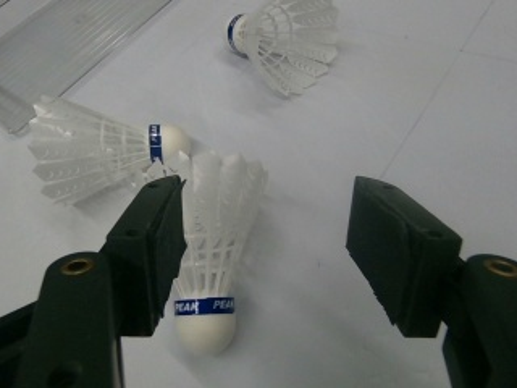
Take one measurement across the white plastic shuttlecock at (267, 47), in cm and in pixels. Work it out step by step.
Real span ≈ 7.2 cm
Edge pixels: (230, 47), (335, 47)
Apparent span = 335 - 230 = 105 px
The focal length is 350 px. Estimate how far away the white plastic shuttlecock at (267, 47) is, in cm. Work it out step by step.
Depth = focal length · real span / apparent span = 350 · 7.2 / 105 = 24.0 cm
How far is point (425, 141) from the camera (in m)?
0.186
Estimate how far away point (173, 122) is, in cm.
23.8
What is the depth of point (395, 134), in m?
0.192
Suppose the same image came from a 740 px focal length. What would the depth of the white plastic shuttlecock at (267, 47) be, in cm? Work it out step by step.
Depth = focal length · real span / apparent span = 740 · 7.2 / 105 = 50.7 cm
